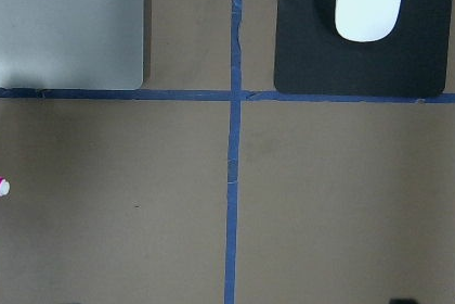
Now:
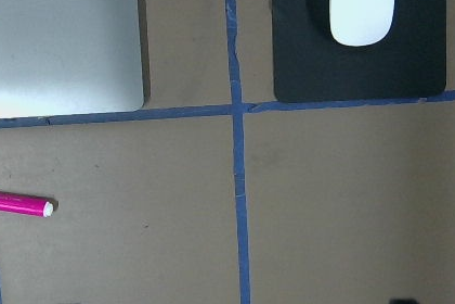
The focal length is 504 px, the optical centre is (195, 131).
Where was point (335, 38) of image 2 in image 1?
[339, 32]
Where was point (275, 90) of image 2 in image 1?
[275, 80]
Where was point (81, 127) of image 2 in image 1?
[78, 103]
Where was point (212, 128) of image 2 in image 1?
[210, 113]
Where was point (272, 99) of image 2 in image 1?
[271, 88]
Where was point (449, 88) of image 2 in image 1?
[447, 90]
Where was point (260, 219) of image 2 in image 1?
[250, 208]
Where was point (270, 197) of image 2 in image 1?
[262, 186]
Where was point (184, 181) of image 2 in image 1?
[178, 164]
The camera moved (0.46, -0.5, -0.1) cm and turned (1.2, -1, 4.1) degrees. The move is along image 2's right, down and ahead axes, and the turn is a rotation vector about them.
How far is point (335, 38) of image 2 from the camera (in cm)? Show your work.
Match in image 1: (339, 32)
Lens distortion: small
With the camera's turn undone = (339, 32) rotated by (-1.2, 1, -4.1) degrees = (341, 32)
Shift in x = 341 - 335 = 6 px, too small to triangulate
Estimated depth: about 46.2 cm
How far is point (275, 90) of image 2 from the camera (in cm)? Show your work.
Match in image 1: (275, 80)
Lens distortion: small
With the camera's turn undone = (275, 80) rotated by (-1.2, 1, -4.1) degrees = (280, 85)
Shift in x = 280 - 275 = 5 px, too small to triangulate
Estimated depth: about 48.3 cm
